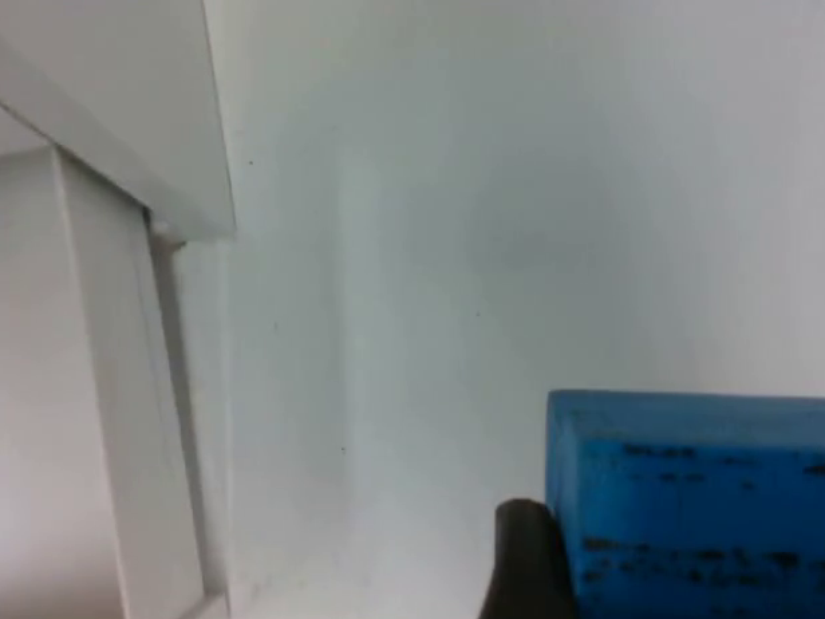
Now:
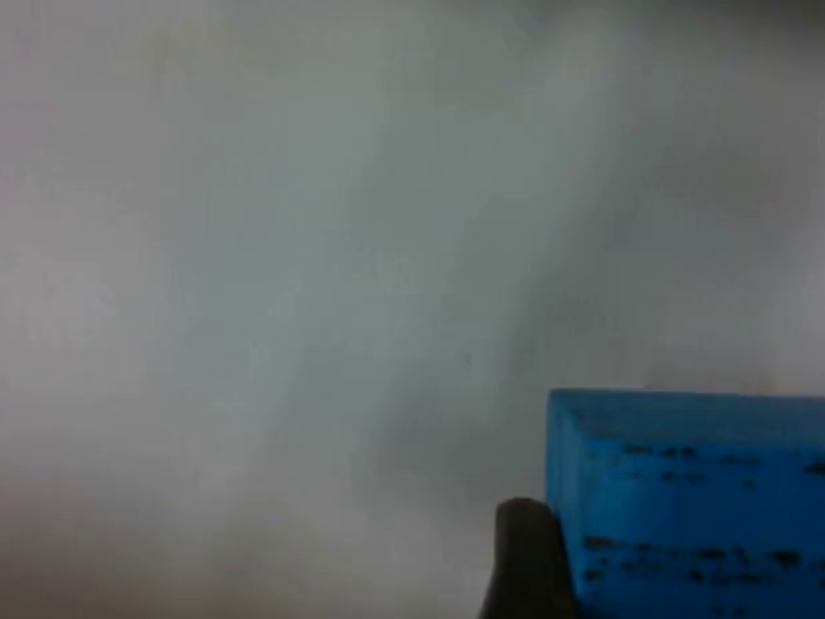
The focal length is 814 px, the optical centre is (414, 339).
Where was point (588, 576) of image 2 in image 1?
on the gripper
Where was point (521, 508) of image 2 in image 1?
on the gripper
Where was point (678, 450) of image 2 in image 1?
on the gripper
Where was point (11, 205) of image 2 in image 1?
out of view
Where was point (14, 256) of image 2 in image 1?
out of view
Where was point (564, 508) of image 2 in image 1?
on the gripper
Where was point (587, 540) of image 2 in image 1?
on the gripper
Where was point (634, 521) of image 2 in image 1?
moved
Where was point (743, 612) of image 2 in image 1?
on the gripper
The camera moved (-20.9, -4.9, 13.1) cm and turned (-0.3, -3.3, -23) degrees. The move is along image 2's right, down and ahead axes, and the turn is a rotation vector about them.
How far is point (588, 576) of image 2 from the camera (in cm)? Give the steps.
Match in image 1: it moves with the camera, so can't triangulate
Estimated depth: about 9.8 cm
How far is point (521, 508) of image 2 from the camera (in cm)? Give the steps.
Match in image 1: it moves with the camera, so can't triangulate
Estimated depth: about 11.1 cm
